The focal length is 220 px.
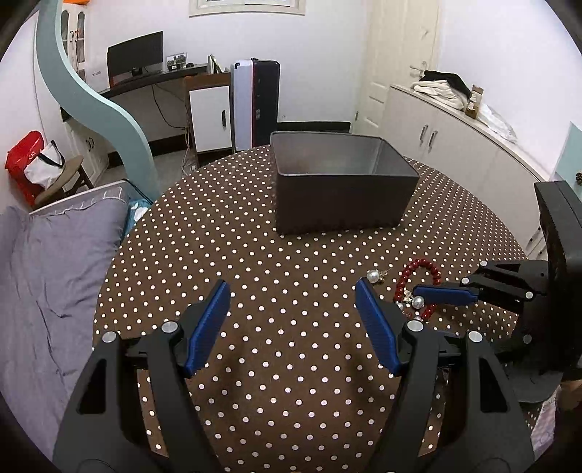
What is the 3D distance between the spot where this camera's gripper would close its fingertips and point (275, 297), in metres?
0.043

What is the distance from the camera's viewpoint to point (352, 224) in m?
0.220

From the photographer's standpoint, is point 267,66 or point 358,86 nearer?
point 267,66

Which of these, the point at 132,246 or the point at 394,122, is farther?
the point at 394,122

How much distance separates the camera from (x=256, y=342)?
0.139 meters

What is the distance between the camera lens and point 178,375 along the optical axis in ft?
0.168

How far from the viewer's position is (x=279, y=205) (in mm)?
191

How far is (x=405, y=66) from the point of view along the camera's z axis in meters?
1.316

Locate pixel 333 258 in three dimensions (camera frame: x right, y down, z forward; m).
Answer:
(0.036, 0.029, 0.198)

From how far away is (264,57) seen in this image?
1570 millimetres

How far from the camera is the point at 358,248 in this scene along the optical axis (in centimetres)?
20.8

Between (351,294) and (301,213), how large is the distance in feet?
0.270

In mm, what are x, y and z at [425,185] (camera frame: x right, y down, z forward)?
(210, -63, 307)

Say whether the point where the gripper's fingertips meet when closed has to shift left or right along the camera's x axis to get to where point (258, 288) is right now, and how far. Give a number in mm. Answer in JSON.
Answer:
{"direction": "left", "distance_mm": 27}

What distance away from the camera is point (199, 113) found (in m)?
1.244

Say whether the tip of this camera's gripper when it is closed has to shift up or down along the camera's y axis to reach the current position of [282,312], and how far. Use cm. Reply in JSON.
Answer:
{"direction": "down", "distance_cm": 2.9}

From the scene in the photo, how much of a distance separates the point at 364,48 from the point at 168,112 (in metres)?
2.018

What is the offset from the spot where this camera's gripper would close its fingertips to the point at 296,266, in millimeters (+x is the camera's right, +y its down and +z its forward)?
(4, 0, 59)

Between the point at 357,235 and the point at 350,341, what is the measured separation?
0.110 m

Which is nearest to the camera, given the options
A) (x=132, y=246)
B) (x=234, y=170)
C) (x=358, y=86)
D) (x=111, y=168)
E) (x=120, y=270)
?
(x=120, y=270)

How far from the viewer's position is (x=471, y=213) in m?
0.269

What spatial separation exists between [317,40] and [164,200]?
7.159 feet

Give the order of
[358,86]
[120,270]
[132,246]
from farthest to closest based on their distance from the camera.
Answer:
[358,86], [132,246], [120,270]

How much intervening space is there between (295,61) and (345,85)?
0.597 metres

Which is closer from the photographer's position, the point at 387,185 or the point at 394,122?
the point at 387,185

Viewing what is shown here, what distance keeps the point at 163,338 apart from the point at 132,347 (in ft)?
0.054

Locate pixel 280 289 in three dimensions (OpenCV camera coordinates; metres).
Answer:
(-0.009, 0.050, 0.172)
